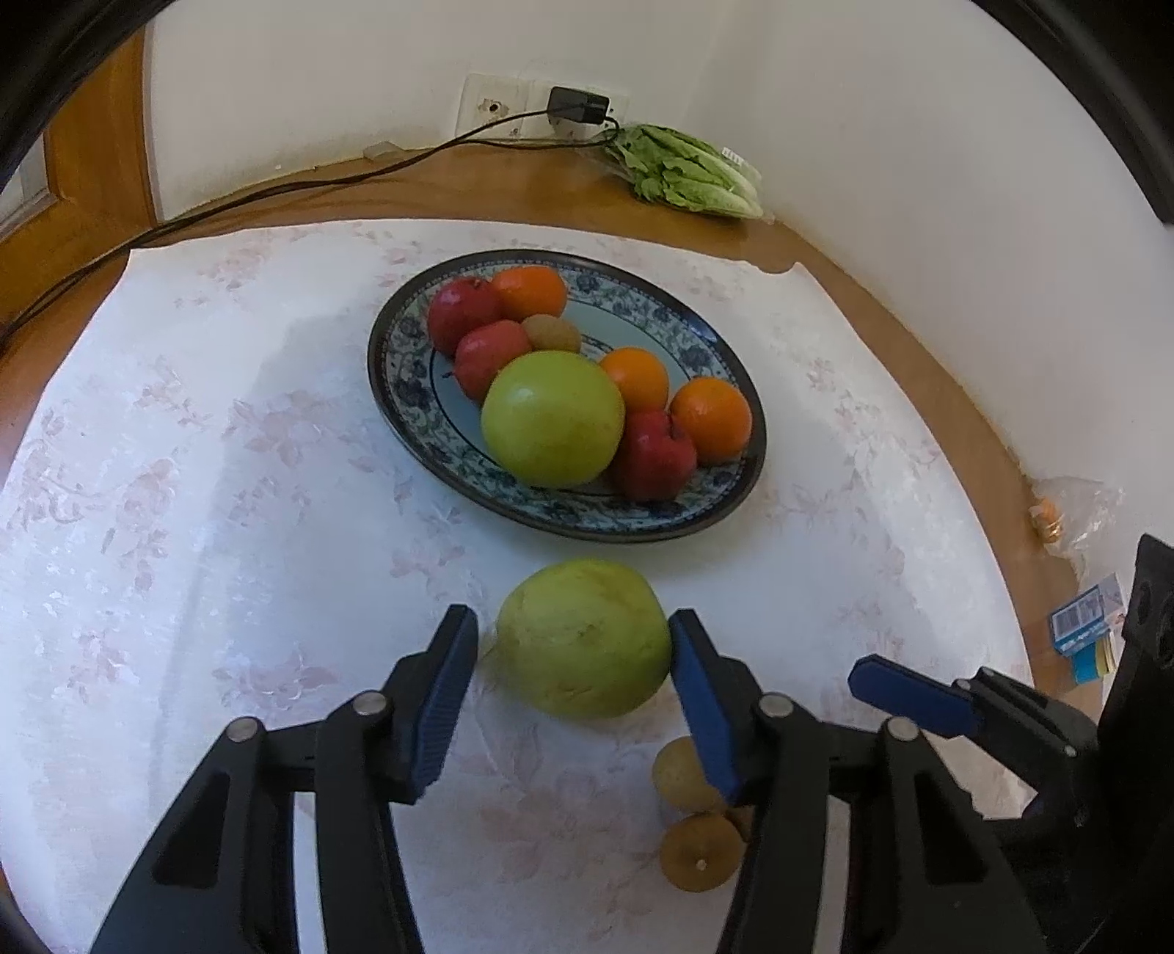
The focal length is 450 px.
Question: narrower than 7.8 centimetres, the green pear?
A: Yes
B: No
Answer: A

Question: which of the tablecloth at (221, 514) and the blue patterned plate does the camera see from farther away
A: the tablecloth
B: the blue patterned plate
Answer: B

